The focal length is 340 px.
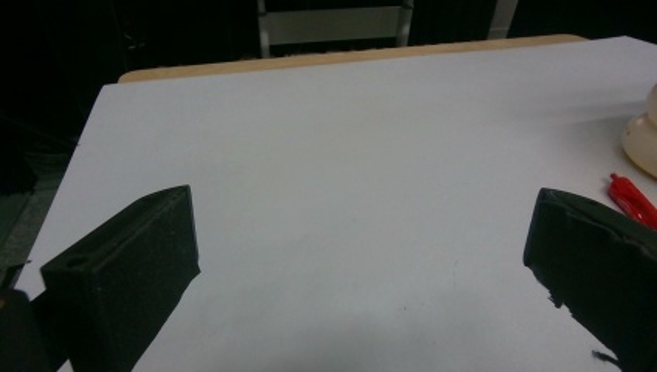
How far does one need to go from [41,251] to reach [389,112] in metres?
0.29

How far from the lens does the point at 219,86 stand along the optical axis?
1.242 feet

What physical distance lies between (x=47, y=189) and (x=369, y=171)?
4.612 ft

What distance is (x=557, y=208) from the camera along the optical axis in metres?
0.08

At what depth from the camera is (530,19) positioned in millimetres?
1331

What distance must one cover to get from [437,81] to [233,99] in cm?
23.9

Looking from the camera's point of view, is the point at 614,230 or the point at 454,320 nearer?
the point at 614,230

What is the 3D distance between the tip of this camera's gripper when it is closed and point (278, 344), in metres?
0.09

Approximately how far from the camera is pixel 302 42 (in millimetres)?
1735

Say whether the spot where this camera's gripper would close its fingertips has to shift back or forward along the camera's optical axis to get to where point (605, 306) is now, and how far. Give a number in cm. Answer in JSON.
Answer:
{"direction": "back", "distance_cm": 4.5}

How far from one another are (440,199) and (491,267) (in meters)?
0.06

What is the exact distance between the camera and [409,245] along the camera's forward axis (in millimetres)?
205

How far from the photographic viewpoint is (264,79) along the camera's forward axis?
0.39 metres

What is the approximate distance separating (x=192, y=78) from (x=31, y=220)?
1.09 meters

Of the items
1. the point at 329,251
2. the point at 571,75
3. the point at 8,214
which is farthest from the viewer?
the point at 8,214

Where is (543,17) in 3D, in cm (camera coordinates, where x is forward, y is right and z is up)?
(127.8, 82.1, 64.6)

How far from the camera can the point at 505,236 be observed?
0.21m

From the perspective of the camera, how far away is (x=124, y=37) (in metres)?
1.32

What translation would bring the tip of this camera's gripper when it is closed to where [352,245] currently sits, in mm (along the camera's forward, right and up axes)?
(91, 5, -28)

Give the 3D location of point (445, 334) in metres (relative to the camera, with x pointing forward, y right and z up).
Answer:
(0.163, 0.057, -0.072)

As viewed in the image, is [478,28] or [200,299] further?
[478,28]

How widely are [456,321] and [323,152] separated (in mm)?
163

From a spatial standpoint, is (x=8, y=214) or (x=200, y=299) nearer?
(x=200, y=299)

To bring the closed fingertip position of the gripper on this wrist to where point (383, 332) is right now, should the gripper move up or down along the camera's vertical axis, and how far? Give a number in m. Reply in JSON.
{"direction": "down", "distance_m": 0.064}

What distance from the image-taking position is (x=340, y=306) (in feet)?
0.57

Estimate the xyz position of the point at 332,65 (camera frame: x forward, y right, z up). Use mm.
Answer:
(435, 5, 156)

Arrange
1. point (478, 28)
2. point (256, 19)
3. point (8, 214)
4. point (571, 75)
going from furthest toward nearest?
point (478, 28), point (256, 19), point (8, 214), point (571, 75)
